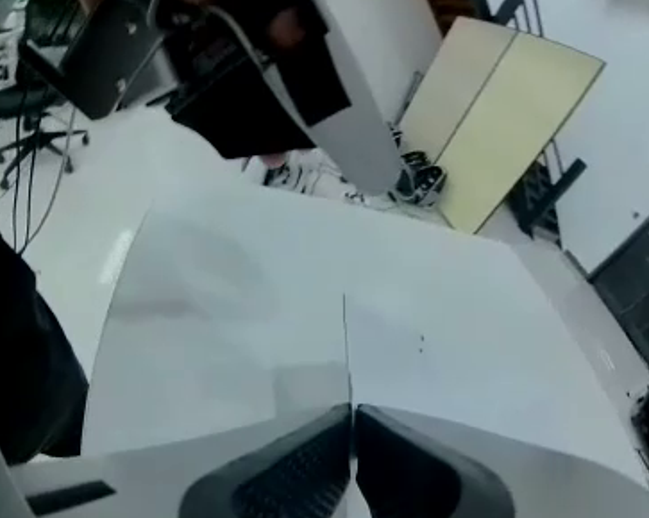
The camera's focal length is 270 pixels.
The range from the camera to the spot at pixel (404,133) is 2.99 m.
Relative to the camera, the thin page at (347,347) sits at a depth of 0.20 m.
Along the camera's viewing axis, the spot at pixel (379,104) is 4.01 m out.
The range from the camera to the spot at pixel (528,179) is 3.54 m.
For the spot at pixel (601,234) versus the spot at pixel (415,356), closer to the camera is the spot at pixel (415,356).
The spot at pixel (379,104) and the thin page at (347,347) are 4.69 m apart.
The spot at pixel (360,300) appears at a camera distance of 0.24 m.
